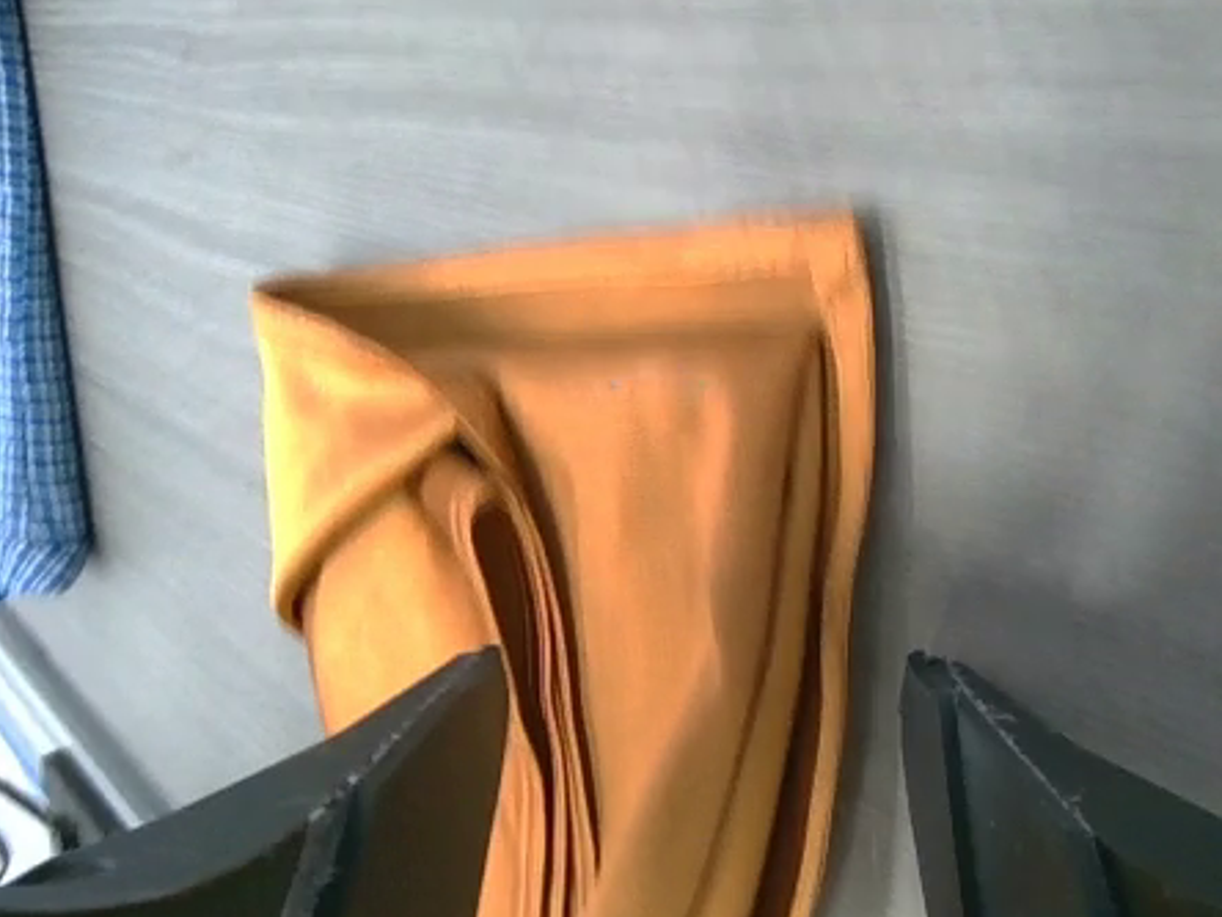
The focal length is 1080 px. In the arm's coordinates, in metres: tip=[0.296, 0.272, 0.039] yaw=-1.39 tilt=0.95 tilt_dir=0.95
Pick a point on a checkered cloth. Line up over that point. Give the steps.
Checkered cloth: at (34, 508)
Spot straight below the gripper: (734, 674)
Offset right in the picture ≈ -0.351 m
Offset up in the picture ≈ -0.027 m (measured in the arm's xy plane; from this camera angle, the point appears above the landing spot)
Picture right, in the arm's axes = (cos(yaw), sin(yaw)) = (cos(-1.39), sin(-1.39)) = (0.180, -0.984)
Picture up, in the arm's axes = (-sin(yaw), cos(yaw)) = (0.984, 0.180)
Move = offset right × picture right + offset up × picture up = -0.351 × (0.180, -0.984) + (-0.027) × (0.984, 0.180) = (-0.090, 0.341) m
Target = tip + move = (0.296, 0.272) + (-0.090, 0.341) = (0.206, 0.613) m
Distance to move = √((-0.090)² + 0.341²) = 0.353 m
Lined up to begin with (within 0.02 m)? 0.353 ≥ 0.02, so no
